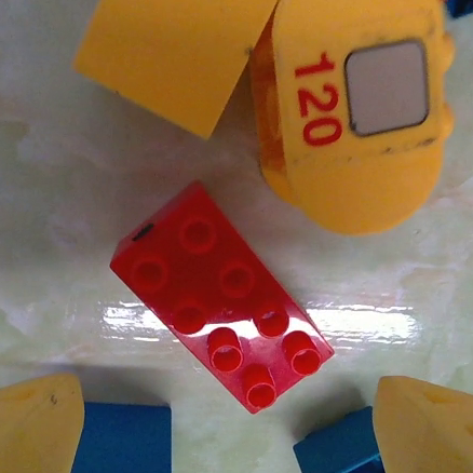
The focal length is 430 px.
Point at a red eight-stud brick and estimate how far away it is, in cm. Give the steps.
Location: (220, 294)
Edges: (179, 338), (266, 267)
Apparent size = √((266 - 179)² + (338 - 267)²) = 112 px
Real size ≈ 3.1 cm
Depth = focal length · real size / apparent size = 430 · 3.1 / 112 = 11.9 cm
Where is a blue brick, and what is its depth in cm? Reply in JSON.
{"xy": [120, 448], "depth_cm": 12.5}
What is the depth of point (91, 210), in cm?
12.5
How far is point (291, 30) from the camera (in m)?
0.089
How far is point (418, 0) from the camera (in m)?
0.090
